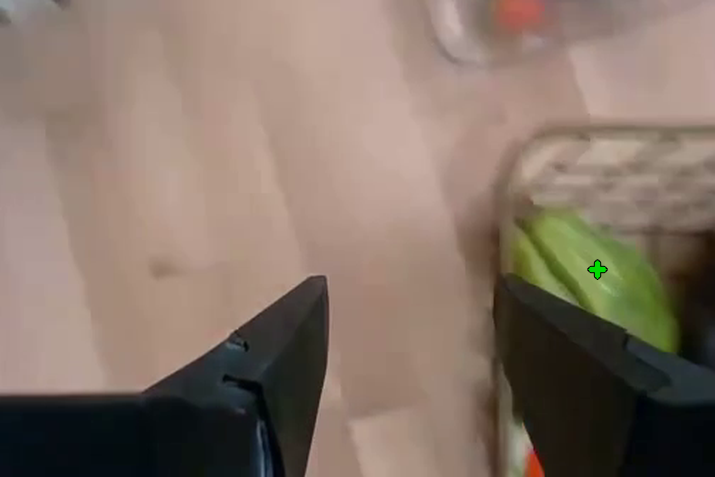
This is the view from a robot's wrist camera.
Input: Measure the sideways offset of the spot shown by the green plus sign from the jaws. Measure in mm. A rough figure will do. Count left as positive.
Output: -96
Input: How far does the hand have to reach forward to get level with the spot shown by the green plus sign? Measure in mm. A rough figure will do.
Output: 91
